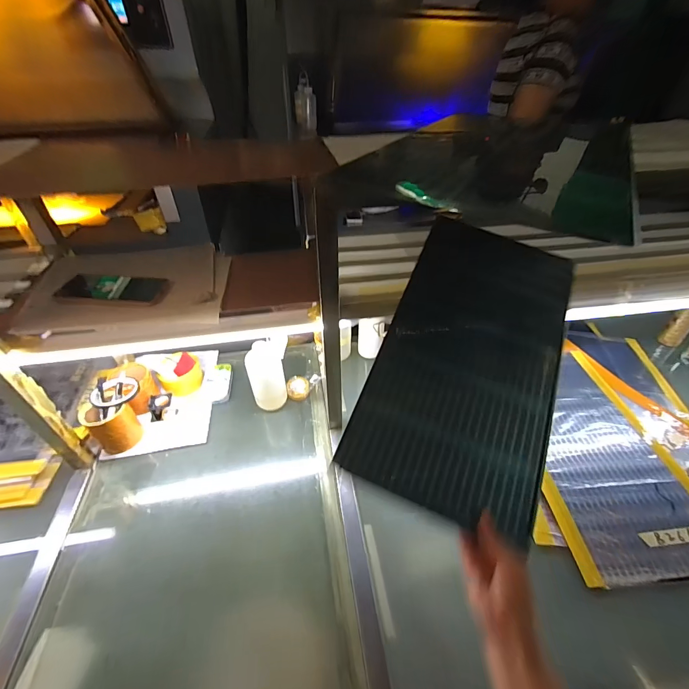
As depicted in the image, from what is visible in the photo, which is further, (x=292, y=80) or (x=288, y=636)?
(x=292, y=80)

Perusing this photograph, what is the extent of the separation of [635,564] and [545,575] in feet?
0.495

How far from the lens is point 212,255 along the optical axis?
2.282ft

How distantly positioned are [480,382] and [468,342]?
0.064 metres

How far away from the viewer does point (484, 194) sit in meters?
1.767

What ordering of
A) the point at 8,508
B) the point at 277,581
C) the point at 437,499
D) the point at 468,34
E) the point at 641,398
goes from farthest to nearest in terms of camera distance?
the point at 468,34, the point at 641,398, the point at 8,508, the point at 277,581, the point at 437,499

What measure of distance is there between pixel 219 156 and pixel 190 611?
8.417 feet

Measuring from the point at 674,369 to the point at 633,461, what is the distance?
47.1cm

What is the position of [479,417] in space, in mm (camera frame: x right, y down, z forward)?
(184, 100, 473)

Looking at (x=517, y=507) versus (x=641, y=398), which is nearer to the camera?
(x=517, y=507)

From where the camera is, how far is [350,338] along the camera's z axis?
0.898m

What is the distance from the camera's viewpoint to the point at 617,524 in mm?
610

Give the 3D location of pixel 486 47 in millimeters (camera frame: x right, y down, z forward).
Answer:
(782, -1637, 1912)

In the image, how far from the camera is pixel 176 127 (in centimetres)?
194.0

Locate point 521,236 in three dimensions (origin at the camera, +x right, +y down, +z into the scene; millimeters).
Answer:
(335, -204, 657)

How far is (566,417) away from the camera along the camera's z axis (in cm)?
76.9

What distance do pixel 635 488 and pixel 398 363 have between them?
1.813 feet

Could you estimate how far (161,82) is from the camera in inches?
72.01

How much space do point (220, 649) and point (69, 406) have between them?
62.0cm

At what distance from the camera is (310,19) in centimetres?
208.7

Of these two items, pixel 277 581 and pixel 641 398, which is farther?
pixel 641 398

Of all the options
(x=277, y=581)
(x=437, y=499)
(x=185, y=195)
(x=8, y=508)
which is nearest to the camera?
(x=437, y=499)

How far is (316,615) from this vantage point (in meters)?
0.528
